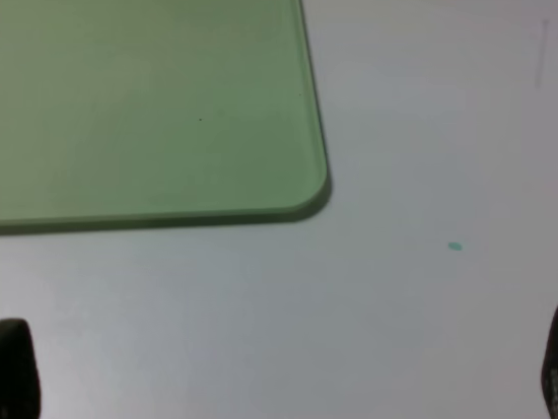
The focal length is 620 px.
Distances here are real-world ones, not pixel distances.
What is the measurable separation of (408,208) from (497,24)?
195mm

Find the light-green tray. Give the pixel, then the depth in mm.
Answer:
[140, 90], 438 mm

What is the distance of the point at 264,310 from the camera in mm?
359

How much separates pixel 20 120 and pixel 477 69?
0.331 meters

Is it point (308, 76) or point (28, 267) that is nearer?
point (28, 267)

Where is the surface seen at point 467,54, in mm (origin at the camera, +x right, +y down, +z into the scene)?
(143, -118, 476)

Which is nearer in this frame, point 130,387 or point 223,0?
point 130,387

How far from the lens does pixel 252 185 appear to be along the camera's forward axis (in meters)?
0.402

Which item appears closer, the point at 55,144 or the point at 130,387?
the point at 130,387

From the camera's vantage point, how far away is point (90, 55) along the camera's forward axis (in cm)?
45.4

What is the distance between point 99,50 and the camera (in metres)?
0.457

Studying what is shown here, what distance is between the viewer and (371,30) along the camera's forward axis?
0.486 m

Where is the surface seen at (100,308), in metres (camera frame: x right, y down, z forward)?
(-0.102, 0.057, 0.354)

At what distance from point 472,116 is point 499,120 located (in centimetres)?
1.9

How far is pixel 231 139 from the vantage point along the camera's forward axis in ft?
1.378

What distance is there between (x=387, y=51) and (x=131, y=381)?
303 mm

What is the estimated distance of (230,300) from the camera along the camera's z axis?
1.186 feet

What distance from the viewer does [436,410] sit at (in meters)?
0.335
